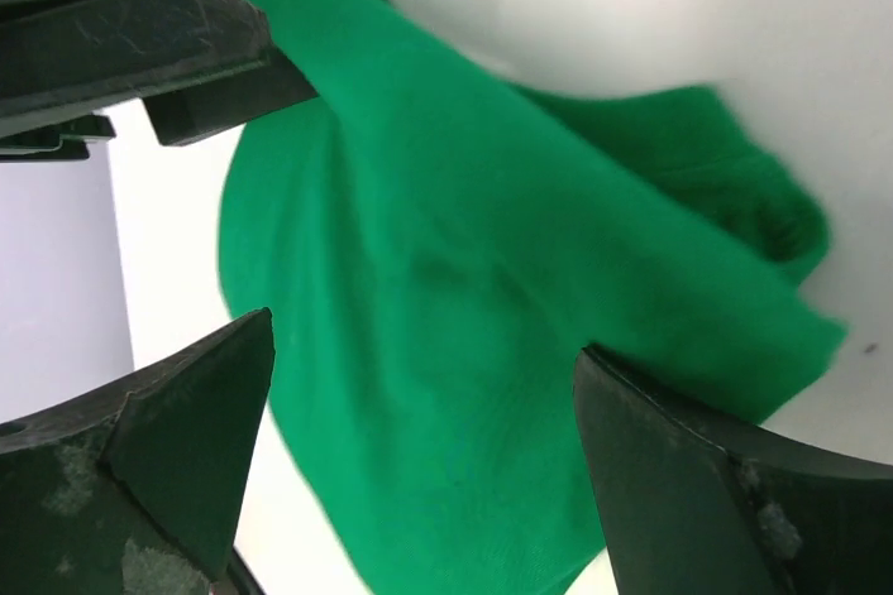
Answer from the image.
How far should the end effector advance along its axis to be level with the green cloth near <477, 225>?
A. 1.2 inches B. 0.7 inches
A

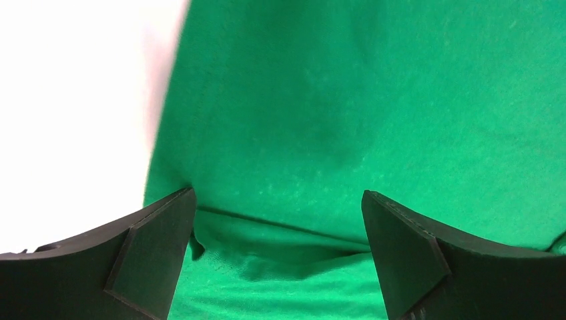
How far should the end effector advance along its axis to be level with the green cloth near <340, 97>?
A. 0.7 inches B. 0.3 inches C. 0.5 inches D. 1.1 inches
D

